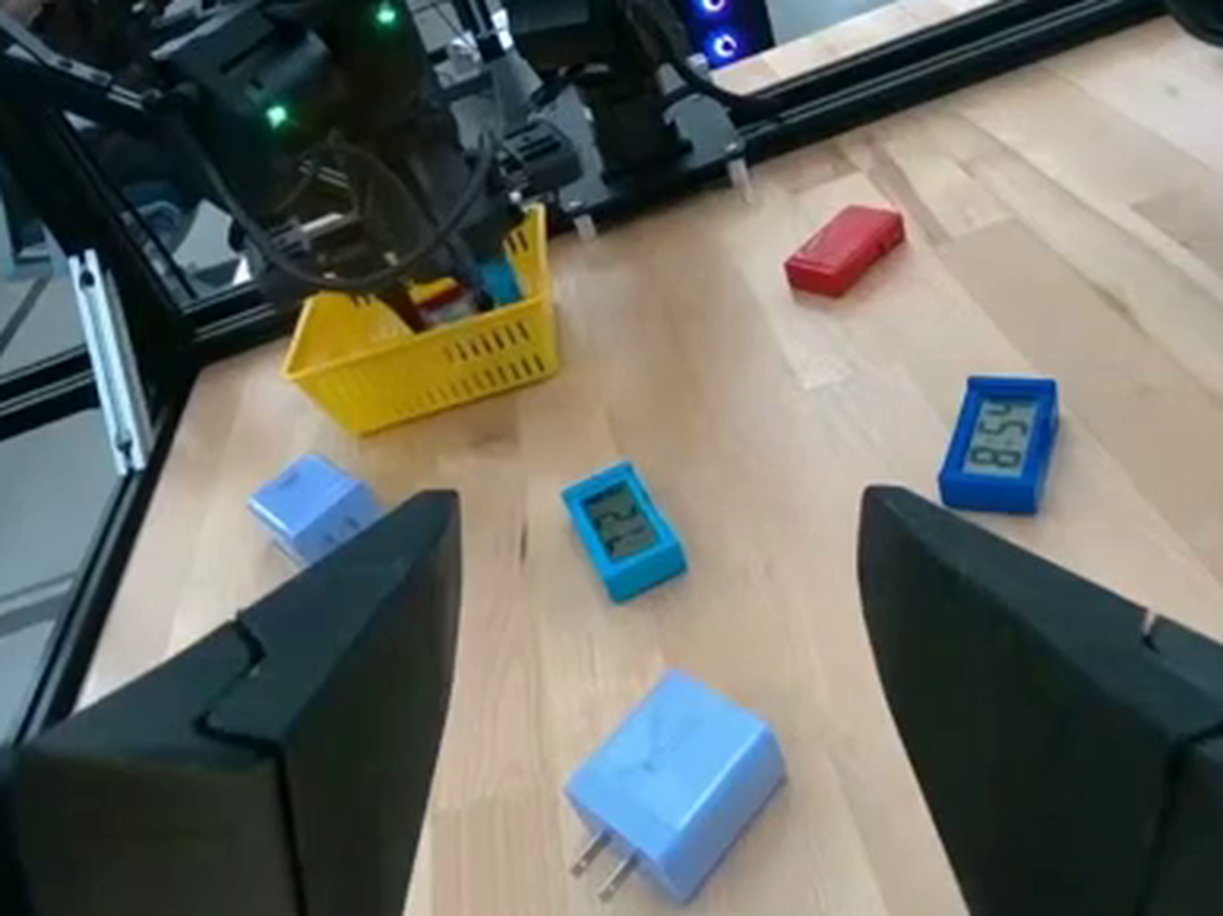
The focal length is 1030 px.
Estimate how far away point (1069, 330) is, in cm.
45.6
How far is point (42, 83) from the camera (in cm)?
62.4
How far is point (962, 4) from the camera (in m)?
0.767
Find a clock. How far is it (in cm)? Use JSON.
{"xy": [1003, 443], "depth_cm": 39.9}
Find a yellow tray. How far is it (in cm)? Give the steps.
Pixel: (383, 377)
Edge pixels: (304, 389), (552, 287)
Apparent size = sqrt((552 - 304)**2 + (389 - 287)**2) = 268 px
Real size ~ 14.8 cm
Distance = focal length * real size / apparent size = 1030 * 14.8 / 268 = 56.9 cm
